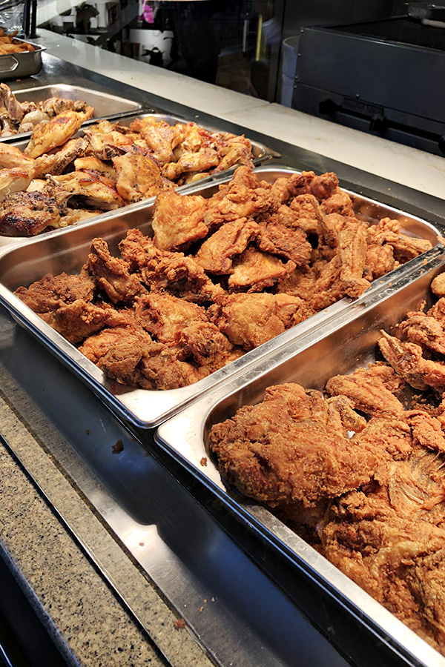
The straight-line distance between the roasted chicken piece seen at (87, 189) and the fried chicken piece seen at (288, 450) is 52.5 centimeters.
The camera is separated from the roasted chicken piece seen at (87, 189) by 88.5 centimeters.
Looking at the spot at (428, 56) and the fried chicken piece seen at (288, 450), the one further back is the spot at (428, 56).
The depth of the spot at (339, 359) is 68.5 centimeters.
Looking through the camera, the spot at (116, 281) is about 72.8 centimeters away.
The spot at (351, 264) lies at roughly 71.7 centimeters from the camera.
